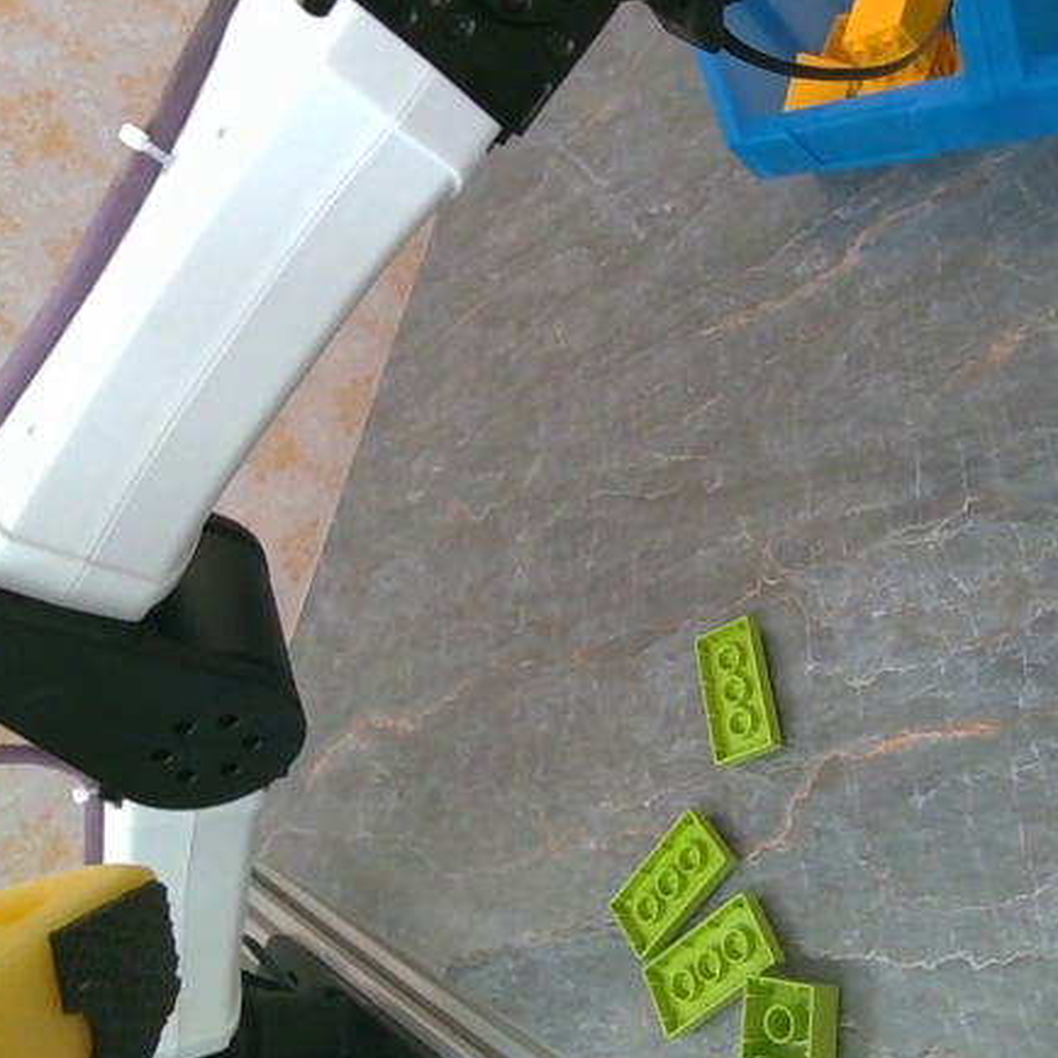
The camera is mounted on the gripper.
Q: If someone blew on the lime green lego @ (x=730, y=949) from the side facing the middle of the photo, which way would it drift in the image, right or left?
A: Right
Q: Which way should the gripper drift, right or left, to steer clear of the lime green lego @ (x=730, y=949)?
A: Left
